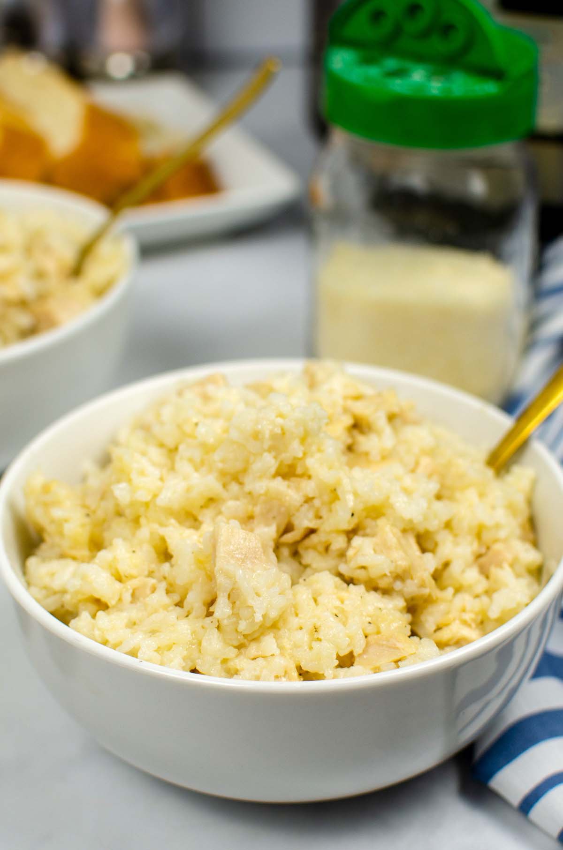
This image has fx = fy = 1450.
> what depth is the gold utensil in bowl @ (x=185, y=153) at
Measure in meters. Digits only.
0.537
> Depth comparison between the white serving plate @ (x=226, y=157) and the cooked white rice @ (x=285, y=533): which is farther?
white serving plate
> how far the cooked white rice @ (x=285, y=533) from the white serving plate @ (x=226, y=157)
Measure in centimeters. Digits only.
38.4
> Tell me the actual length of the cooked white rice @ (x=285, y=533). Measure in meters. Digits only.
0.140
